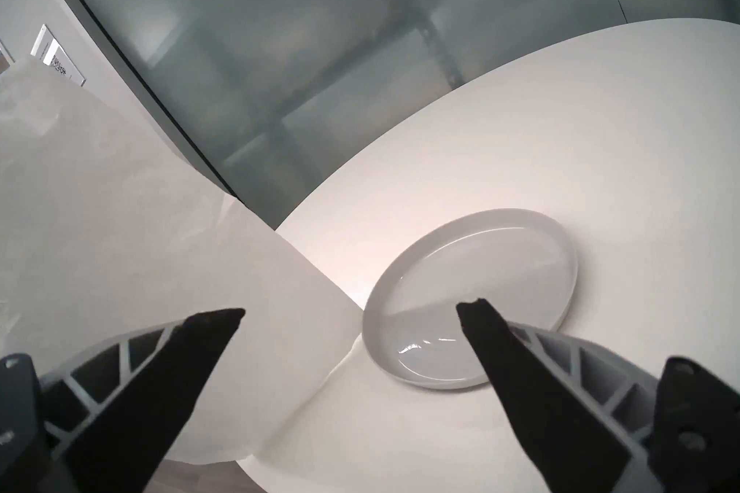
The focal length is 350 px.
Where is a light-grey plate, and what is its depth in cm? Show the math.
Position in the image: (512, 257)
Endpoints: (378, 365), (562, 227)
Size in pixels = sqrt((562 - 378)^2 + (365 - 227)^2) = 230 px
True size: about 18.2 cm
Depth = focal length * true size / size in pixels = 350 * 18.2 / 230 = 27.7 cm
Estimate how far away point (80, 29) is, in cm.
106.4
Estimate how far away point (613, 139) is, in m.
0.33
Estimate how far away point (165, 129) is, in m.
1.23
